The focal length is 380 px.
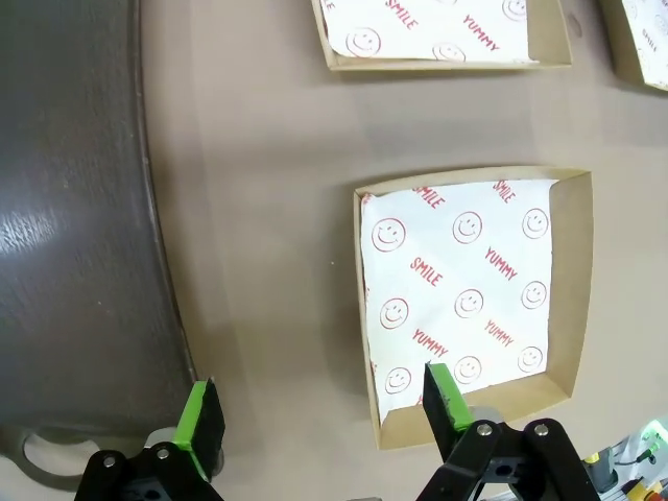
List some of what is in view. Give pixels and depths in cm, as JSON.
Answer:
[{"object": "empty box", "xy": [474, 304], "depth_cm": 20.8}]

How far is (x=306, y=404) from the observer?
214mm

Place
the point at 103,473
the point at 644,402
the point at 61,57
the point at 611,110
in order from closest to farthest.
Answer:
the point at 103,473, the point at 61,57, the point at 611,110, the point at 644,402

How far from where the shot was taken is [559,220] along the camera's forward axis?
0.20 meters

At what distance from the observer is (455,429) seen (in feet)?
0.32

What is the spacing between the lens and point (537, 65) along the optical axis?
0.530 feet

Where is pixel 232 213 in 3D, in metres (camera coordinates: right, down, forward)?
(-0.051, -0.021, 0.186)

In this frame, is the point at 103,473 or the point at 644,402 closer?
the point at 103,473

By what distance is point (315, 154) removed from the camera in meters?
0.18

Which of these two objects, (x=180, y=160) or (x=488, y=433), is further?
(x=180, y=160)

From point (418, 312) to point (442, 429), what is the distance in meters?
0.10

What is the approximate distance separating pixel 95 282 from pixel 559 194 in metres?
0.27

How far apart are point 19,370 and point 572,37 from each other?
1.421 feet

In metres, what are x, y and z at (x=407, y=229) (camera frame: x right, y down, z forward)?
(0.039, -0.014, 0.194)

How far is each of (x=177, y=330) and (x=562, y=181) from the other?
23.4cm

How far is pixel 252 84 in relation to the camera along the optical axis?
172mm

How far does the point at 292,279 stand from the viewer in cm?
19.6

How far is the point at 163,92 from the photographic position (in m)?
0.17
